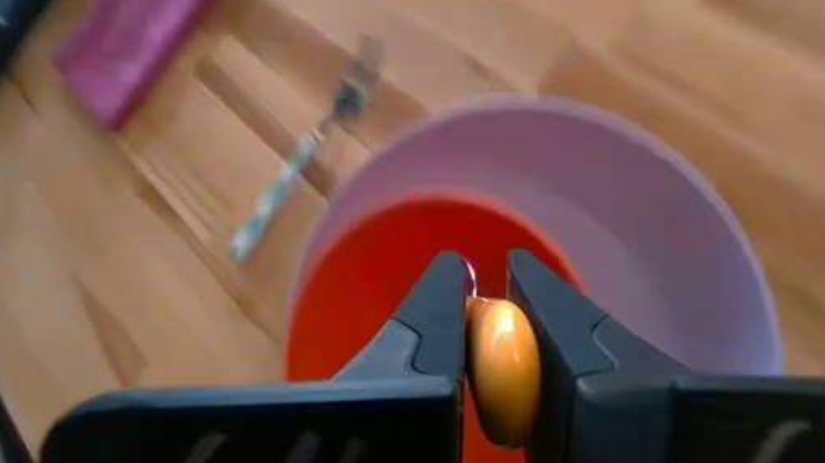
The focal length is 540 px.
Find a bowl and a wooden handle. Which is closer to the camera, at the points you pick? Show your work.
Bowl: pixel (380, 275), depth ≈ 26.8 cm
Wooden handle: pixel (502, 357), depth ≈ 7.7 cm
Compare the depths: 7.7 < 26.8
Closer to the camera: wooden handle
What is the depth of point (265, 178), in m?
0.390
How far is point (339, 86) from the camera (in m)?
0.379
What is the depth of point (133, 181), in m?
0.443
